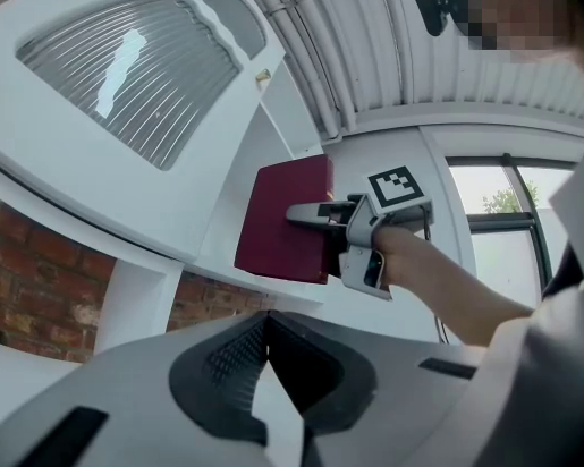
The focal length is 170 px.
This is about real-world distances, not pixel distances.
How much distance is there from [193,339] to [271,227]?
22.6 centimetres

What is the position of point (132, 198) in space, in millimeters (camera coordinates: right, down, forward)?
(-118, -26, 94)

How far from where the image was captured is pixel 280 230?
0.270 m

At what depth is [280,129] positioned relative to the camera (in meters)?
0.646

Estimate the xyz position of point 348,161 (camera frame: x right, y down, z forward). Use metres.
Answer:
(0.492, -0.606, 1.376)

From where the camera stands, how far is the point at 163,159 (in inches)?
4.69

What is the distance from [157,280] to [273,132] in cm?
36.0

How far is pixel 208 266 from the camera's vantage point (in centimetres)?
17.8

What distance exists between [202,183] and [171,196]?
37 mm

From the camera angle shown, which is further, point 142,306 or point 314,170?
point 314,170

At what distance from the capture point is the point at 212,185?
16.5 centimetres

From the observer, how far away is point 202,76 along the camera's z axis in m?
0.147

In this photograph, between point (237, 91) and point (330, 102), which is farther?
point (330, 102)

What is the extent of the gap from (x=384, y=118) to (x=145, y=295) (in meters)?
1.809

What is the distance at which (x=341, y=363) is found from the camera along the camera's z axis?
56 millimetres

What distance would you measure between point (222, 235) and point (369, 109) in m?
1.761

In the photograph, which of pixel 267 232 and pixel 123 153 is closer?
pixel 123 153

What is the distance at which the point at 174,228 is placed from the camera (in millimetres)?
126

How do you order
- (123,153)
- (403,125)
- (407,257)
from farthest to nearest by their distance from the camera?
(403,125) → (407,257) → (123,153)

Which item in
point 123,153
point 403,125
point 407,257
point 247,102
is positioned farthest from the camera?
point 403,125

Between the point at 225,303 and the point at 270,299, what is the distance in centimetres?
31.5

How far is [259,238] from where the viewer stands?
0.283 m

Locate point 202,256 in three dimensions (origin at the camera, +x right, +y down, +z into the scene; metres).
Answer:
(-0.097, 0.026, 0.170)
